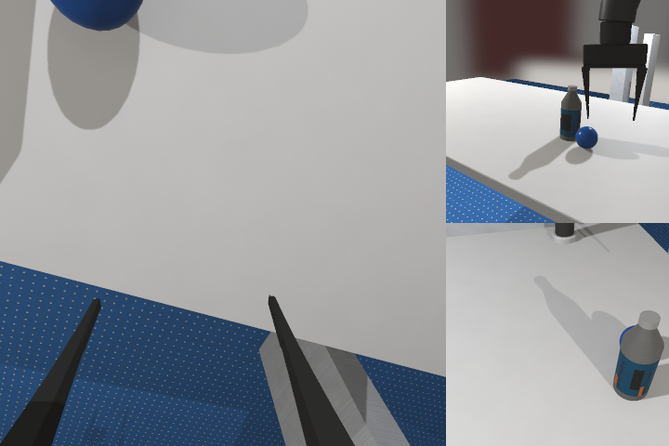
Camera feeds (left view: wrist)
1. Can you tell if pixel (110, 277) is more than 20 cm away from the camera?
yes
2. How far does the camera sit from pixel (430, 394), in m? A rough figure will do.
2.10 m
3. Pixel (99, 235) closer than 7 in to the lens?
no
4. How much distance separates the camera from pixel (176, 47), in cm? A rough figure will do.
25 cm
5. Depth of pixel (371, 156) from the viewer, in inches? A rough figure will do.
12 in
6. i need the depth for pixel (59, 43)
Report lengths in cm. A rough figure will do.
23 cm
